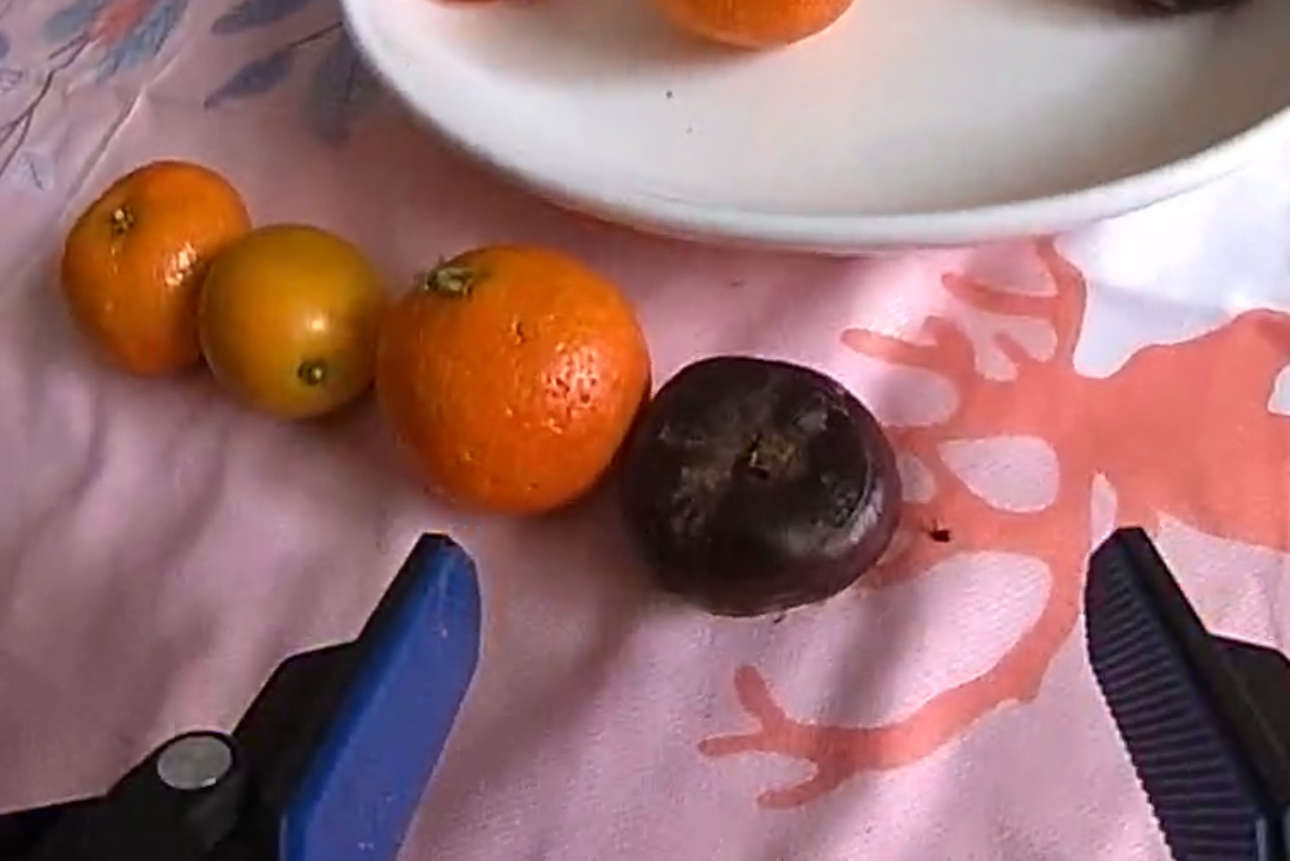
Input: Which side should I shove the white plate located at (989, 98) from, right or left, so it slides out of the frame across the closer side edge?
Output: left
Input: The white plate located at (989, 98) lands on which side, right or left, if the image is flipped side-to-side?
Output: left
